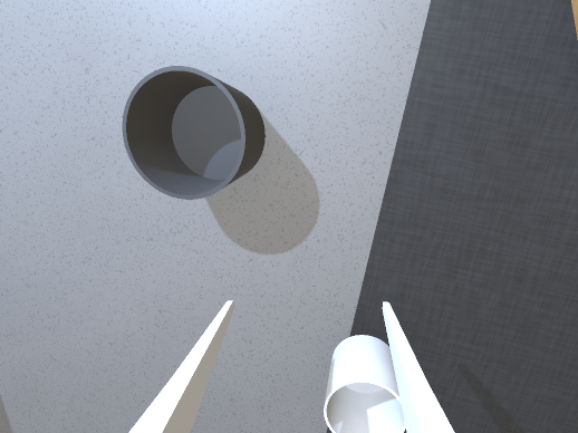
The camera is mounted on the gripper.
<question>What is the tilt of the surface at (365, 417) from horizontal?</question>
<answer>88°</answer>
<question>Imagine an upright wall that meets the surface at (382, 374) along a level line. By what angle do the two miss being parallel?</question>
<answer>1°</answer>
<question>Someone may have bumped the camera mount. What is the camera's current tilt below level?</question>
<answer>70°</answer>
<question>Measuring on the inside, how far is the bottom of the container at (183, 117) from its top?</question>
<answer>3.6 cm</answer>
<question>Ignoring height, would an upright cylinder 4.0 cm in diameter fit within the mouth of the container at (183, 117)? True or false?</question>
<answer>true</answer>
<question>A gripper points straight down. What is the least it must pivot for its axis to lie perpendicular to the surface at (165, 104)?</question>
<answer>86°</answer>
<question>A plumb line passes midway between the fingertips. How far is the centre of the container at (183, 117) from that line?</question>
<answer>9.8 cm</answer>
